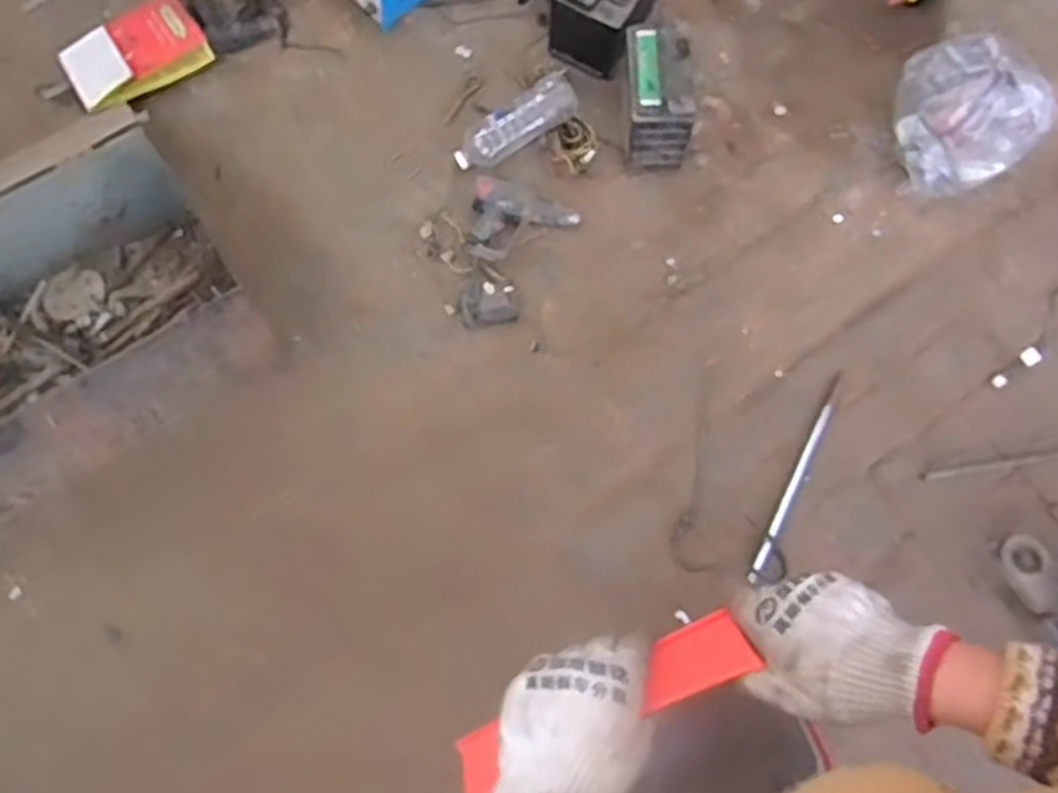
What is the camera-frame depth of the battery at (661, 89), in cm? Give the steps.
Opposite edges: (660, 24), (663, 169)
True size across the line of sight ~ 28.8 cm
Size in the image = sqrt((663 - 660)**2 + (169 - 24)**2) = 145 px
Focal length ~ 840 px
Distance = focal length * true size / size in the image = 840 * 28.8 / 145 = 166.8 cm
